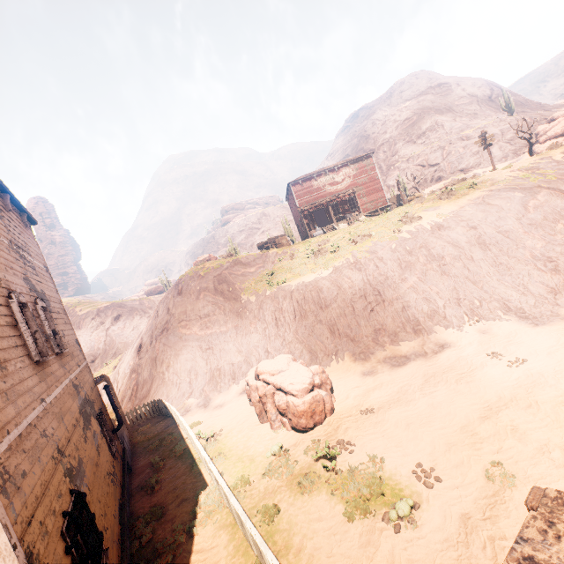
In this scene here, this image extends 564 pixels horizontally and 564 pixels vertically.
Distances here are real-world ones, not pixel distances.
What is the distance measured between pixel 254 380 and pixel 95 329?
126ft

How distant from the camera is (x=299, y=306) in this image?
671 inches

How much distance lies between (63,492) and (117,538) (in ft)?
10.1

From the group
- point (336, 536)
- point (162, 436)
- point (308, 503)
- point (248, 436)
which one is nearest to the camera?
point (336, 536)

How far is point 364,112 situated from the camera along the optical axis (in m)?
70.8

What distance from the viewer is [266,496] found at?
791cm

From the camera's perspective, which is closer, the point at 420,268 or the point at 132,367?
the point at 420,268

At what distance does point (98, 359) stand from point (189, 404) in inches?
1149

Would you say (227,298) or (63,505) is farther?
(227,298)

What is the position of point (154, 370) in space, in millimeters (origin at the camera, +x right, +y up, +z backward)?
(-9306, -6473, -20609)

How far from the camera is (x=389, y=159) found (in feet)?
182

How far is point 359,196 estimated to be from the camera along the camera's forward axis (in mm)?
32500

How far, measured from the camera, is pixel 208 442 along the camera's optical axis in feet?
38.7

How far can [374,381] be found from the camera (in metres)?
12.0

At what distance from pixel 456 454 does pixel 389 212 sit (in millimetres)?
20167

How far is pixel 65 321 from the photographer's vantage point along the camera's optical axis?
1082 cm

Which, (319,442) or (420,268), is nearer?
(319,442)

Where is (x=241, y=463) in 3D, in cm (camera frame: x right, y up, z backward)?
(-141, -627, -971)

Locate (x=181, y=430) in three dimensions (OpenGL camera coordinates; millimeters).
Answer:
(-4924, -7310, -13883)

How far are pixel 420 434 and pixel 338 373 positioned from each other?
583 centimetres

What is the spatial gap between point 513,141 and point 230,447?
48.4m

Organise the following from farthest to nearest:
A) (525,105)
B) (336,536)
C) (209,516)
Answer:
(525,105)
(209,516)
(336,536)

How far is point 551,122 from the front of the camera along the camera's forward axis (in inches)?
1212
